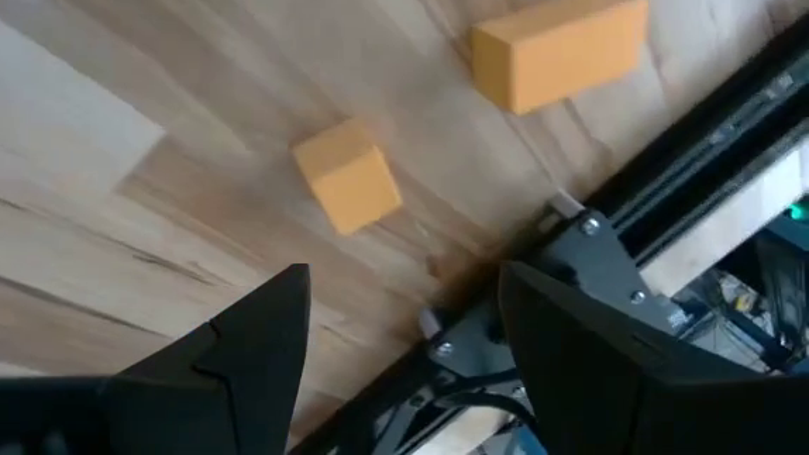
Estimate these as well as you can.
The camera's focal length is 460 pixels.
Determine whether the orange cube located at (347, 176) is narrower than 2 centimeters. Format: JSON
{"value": false}

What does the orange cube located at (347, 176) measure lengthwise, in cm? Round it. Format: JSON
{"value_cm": 4}

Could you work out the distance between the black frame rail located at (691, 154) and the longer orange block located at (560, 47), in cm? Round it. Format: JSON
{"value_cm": 14}

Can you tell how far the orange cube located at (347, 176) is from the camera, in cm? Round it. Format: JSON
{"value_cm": 17}

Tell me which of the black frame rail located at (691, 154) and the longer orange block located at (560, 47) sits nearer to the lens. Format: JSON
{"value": "longer orange block"}

